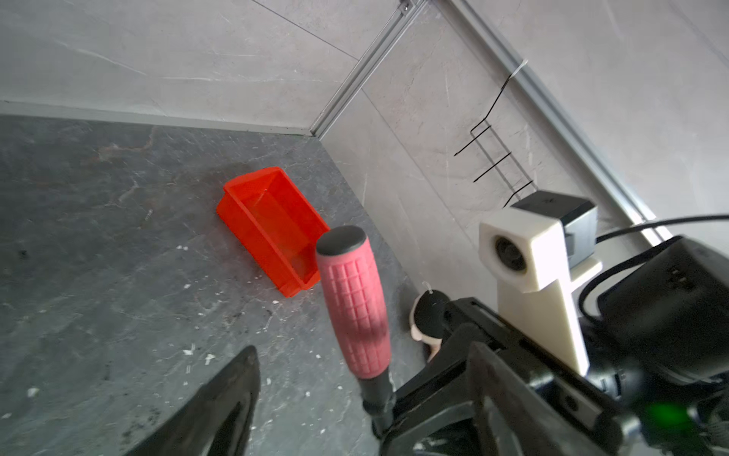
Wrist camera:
Depth to the point at (560, 197), please.
about 0.133 m
0.75 m: is the bin at (253, 233) farther than that from the camera? (yes/no)
no
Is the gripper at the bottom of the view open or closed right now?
Open.
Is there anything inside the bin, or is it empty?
It looks empty.
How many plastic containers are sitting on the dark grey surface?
There is one plastic container on the surface.
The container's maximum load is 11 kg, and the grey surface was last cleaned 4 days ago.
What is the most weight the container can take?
The container can take at most 11 kg.
